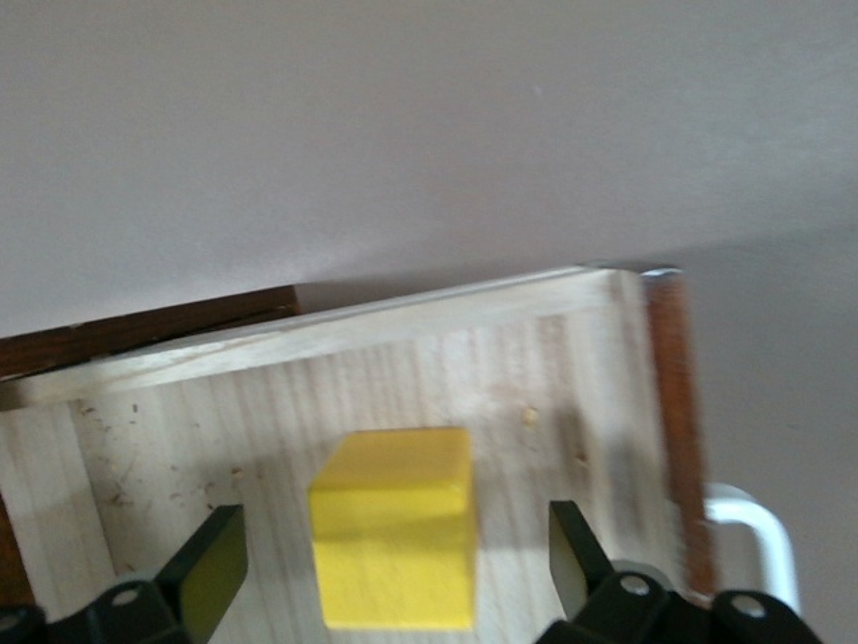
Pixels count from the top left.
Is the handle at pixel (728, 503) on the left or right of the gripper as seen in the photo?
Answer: Right
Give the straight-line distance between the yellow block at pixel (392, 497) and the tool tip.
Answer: 0.3 in
